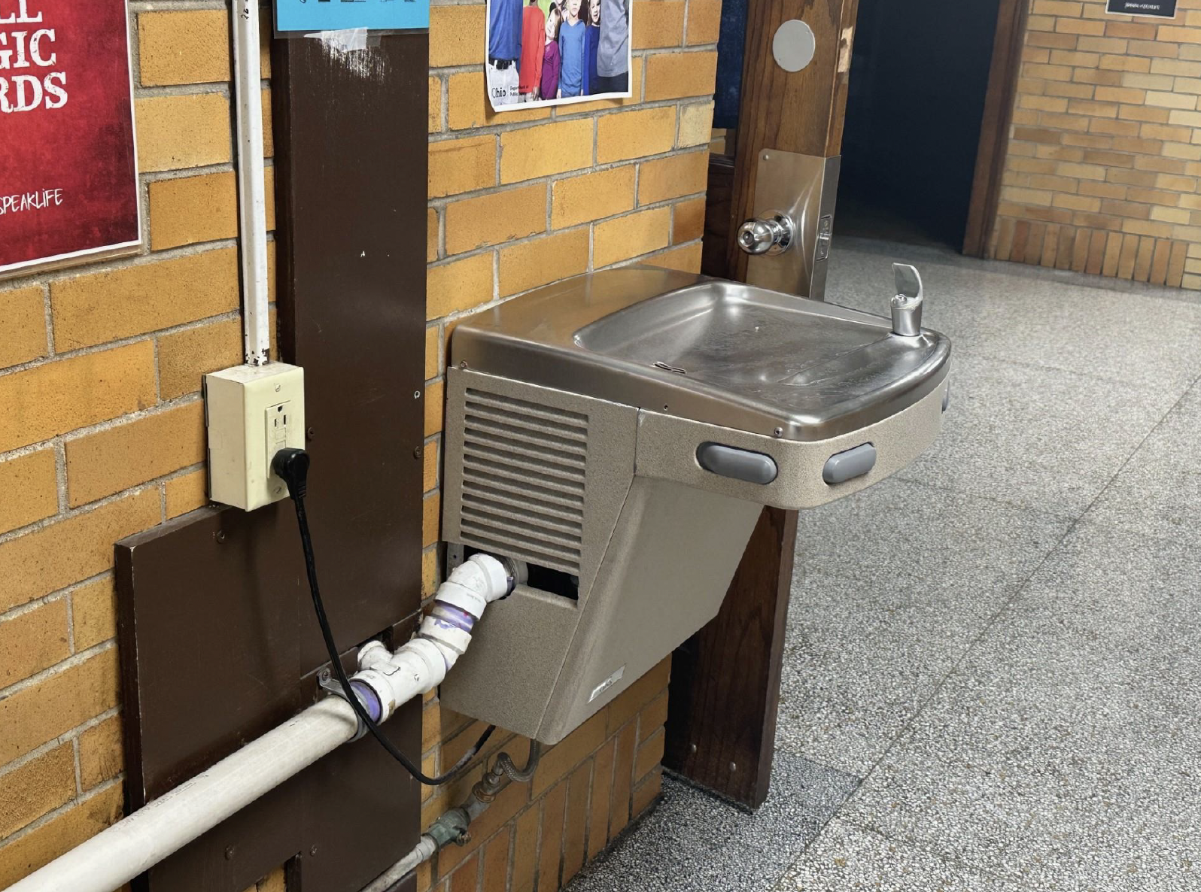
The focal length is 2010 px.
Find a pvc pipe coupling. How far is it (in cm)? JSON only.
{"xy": [436, 634], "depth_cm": 229.5}
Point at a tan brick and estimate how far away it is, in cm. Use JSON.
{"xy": [144, 298], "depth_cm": 188.5}
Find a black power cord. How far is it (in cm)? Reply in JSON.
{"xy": [298, 490], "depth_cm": 201.3}
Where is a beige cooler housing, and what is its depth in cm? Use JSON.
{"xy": [610, 533], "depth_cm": 227.9}
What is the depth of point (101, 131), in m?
1.81
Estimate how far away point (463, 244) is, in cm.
227.9
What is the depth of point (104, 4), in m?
1.78
